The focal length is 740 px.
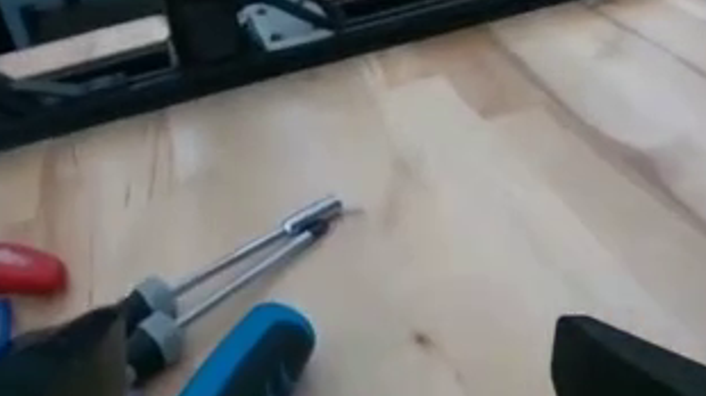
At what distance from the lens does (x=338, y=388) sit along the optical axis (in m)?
0.289

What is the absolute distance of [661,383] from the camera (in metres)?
0.085

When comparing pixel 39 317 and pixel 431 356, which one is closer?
pixel 431 356

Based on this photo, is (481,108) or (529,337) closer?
(529,337)

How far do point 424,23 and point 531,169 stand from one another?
0.183m

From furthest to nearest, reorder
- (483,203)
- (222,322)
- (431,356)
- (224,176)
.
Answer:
(224,176), (483,203), (222,322), (431,356)

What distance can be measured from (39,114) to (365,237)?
10.27 inches

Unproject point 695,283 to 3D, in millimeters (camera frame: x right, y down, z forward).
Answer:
(138, 35, 313)

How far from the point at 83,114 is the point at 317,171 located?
18.6cm

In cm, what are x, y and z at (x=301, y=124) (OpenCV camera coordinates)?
(-3.3, -4.6, 46.2)

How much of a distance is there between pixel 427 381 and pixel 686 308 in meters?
0.107

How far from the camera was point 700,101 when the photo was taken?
424 millimetres

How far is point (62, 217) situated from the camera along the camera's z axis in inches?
16.17

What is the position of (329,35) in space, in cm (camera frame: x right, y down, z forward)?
(-1.8, -11.3, 51.5)

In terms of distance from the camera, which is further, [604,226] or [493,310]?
[604,226]

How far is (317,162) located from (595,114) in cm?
15.6

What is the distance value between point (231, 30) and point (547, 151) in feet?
0.749

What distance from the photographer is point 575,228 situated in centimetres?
35.0

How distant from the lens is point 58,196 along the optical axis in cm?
43.0

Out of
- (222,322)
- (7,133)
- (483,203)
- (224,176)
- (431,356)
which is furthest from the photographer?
(7,133)

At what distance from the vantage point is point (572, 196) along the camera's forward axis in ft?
1.209

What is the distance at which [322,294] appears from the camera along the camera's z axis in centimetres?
33.4

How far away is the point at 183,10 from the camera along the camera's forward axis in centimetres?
48.0
